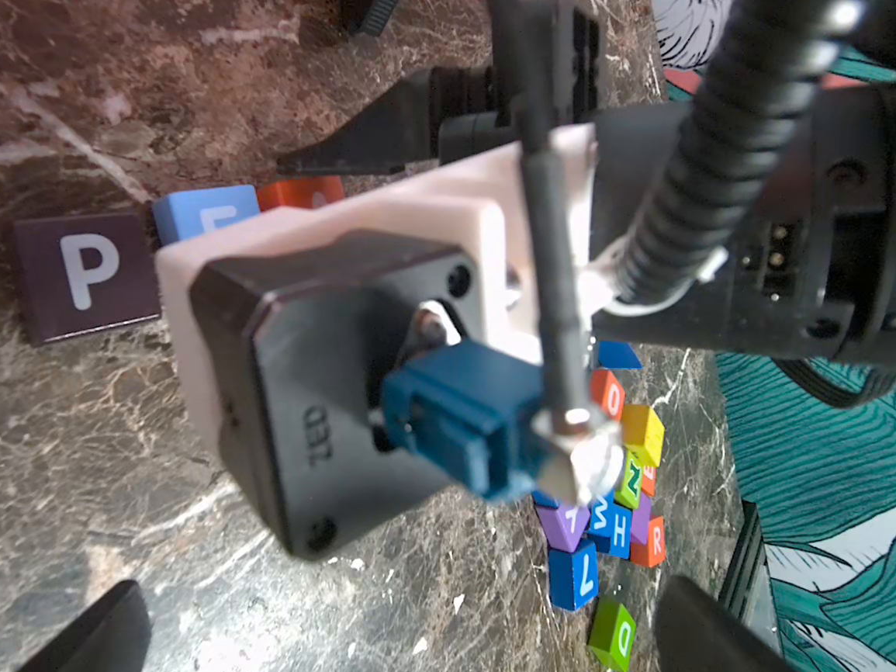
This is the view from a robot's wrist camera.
the green block located at [611, 641] left/right from fingers (cm):
13.1 right
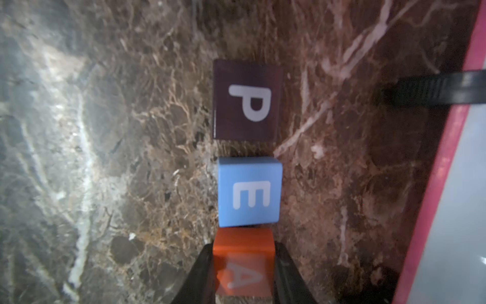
the block located at [248, 176] left/right from fingers (cm):
0.3 right
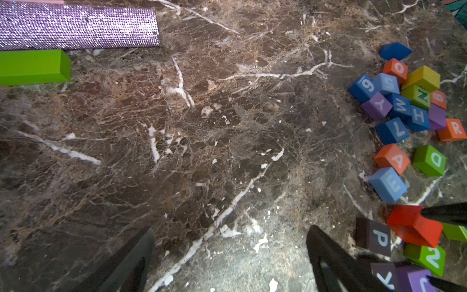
the glittery purple tube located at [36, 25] left/right from fingers (cm):
19.0 left
